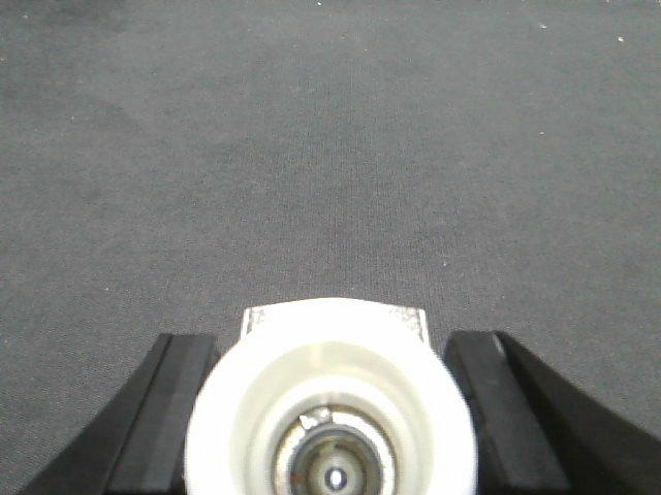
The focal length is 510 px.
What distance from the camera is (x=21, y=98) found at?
57.0 centimetres

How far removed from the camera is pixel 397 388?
9.4cm

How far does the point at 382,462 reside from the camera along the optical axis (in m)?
0.093

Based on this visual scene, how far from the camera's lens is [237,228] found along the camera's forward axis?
1.371ft

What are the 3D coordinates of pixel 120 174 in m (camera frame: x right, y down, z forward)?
(-0.192, -0.052, 0.472)

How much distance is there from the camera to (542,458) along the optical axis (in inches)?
3.09

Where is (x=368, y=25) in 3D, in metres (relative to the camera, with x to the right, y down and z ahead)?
(0.051, -0.269, 0.669)

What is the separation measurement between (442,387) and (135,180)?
1.411ft

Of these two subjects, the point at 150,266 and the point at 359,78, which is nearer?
the point at 150,266

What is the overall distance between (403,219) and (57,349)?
27.1 centimetres

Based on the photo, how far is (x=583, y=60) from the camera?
612mm

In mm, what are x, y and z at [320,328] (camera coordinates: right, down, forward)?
(-2, 19, 99)

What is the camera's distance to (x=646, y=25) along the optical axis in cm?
67.4

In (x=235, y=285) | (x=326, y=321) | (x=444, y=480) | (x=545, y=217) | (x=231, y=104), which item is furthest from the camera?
(x=231, y=104)

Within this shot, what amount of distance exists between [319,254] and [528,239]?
17.0 centimetres

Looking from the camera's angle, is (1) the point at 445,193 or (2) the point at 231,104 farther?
(2) the point at 231,104

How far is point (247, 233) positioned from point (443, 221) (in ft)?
0.533

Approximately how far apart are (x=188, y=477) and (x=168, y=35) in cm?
68.3

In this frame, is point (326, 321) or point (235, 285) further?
point (235, 285)

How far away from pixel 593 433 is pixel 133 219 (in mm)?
411

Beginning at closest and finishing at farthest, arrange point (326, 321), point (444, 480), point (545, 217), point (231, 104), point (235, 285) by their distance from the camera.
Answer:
1. point (444, 480)
2. point (326, 321)
3. point (235, 285)
4. point (545, 217)
5. point (231, 104)

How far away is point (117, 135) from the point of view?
0.517 m

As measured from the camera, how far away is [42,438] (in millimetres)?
303
